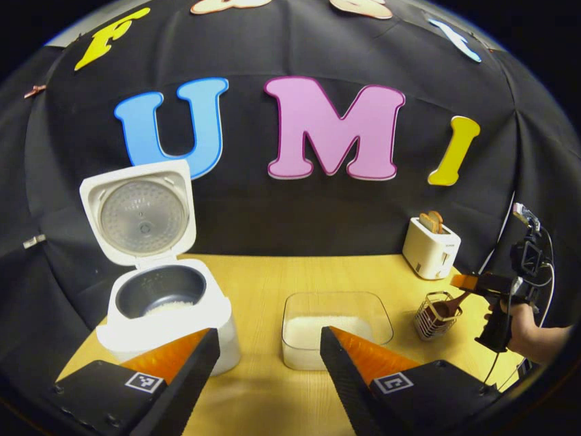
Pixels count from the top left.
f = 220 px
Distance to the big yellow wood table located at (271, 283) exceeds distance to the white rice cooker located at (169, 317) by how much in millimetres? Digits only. 375
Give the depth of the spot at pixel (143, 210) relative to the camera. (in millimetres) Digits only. 390
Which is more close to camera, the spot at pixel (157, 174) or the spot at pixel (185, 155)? spot at pixel (157, 174)
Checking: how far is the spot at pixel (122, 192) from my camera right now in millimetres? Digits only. 345
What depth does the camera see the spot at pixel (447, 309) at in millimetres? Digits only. 340
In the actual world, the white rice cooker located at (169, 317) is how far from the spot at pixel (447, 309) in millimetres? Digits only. 522
